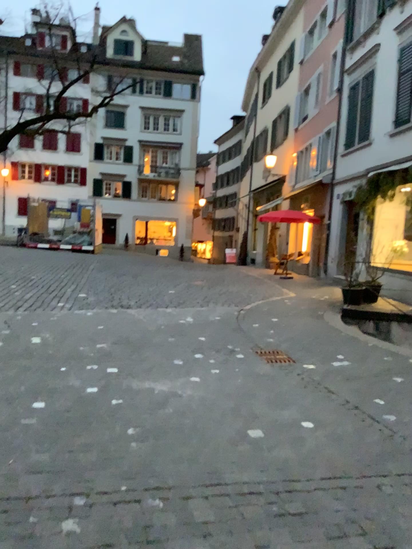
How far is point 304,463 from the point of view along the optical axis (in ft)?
9.18

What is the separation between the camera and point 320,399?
4031 mm

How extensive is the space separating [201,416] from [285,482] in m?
1.01

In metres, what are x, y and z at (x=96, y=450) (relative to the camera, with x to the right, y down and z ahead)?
(-0.66, 1.10, 2.73)

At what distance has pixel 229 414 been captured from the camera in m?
3.52

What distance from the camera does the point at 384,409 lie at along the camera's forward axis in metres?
3.85

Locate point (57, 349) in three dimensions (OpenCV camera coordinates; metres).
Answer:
(-1.57, 0.87, 4.82)

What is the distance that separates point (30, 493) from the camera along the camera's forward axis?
2240 mm

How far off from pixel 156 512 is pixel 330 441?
148 cm

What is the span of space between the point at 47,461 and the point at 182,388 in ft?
5.40

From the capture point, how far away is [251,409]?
12.0 feet

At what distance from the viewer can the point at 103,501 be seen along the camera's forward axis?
2.21 m

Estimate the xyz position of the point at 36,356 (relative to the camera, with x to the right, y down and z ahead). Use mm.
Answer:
(-1699, 882, 4539)

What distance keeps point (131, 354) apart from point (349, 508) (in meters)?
3.07

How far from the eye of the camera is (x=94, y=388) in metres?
3.83

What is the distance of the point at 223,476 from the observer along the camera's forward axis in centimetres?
256
